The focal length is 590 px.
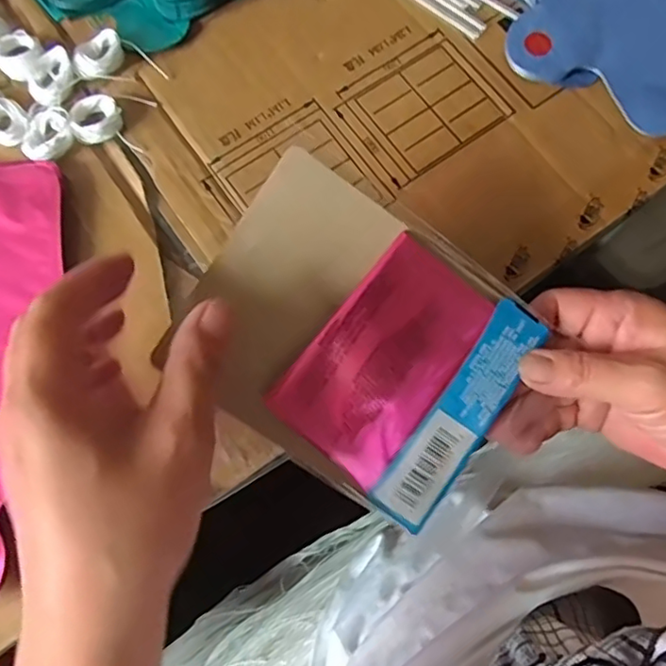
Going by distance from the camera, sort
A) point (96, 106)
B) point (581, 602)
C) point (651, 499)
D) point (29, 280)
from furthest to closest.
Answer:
point (651, 499) > point (96, 106) > point (29, 280) > point (581, 602)

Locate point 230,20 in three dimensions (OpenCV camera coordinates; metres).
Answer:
(-0.064, -0.195, 0.368)

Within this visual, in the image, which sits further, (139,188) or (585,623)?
(139,188)

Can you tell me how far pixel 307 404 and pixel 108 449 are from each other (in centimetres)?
9.4

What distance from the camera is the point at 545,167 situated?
0.33 metres

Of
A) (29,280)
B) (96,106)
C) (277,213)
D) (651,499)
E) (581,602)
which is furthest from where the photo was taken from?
(651,499)

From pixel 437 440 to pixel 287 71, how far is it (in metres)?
0.24

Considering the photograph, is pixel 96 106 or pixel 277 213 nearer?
pixel 277 213

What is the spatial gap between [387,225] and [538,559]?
0.795 feet

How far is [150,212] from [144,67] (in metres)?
0.10

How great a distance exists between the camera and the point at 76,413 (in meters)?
0.19

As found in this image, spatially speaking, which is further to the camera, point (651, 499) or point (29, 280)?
point (651, 499)

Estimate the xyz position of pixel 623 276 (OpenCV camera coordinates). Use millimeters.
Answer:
(371, -72, 757)

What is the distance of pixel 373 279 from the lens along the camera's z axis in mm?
257

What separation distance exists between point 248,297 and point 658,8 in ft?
0.99

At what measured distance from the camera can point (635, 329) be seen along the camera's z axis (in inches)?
10.61

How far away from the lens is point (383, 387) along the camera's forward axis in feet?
0.86

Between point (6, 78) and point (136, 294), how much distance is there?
6.87 inches

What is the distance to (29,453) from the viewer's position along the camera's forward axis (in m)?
0.19

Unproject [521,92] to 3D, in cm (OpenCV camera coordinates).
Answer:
(11.0, -14.1, 34.7)

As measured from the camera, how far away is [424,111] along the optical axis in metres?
0.35

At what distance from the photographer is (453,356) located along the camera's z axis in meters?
0.27

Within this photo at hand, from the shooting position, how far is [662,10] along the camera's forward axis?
34.5 centimetres
